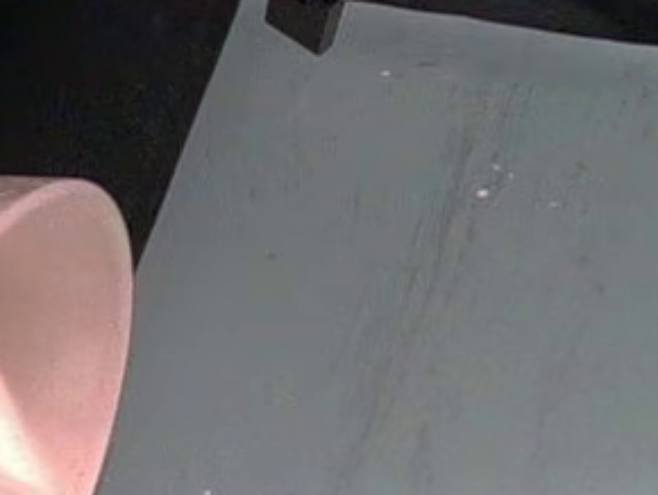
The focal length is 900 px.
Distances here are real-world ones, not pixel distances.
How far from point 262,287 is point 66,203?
2.075 ft

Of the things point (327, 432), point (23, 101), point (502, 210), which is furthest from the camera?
point (502, 210)

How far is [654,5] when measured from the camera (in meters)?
0.787

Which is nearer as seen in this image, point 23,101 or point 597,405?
point 23,101

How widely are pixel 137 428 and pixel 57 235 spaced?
59.9 centimetres

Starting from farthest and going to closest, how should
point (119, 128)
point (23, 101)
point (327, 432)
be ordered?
point (327, 432), point (119, 128), point (23, 101)

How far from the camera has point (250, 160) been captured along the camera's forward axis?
2.724 ft

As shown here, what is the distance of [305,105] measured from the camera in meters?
0.848

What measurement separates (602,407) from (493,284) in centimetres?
13.3

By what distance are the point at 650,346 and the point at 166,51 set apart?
524mm

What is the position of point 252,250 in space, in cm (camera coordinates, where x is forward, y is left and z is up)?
(80.2, 6.9, -0.3)

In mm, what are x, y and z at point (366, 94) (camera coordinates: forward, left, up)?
(853, -31, 139)

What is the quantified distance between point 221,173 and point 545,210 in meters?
0.285

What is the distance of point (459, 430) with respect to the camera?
2.486 feet

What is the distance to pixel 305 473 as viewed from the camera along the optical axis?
741 millimetres

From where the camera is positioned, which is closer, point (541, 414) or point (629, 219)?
point (541, 414)

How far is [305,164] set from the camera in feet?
2.721

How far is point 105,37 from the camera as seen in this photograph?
35.2 cm

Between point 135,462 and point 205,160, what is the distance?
0.928 ft

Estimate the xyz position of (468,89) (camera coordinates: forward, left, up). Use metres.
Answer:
(0.857, -0.121, 0.140)

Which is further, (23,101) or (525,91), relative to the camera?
(525,91)

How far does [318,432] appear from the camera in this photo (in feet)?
2.468

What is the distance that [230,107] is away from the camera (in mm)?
846
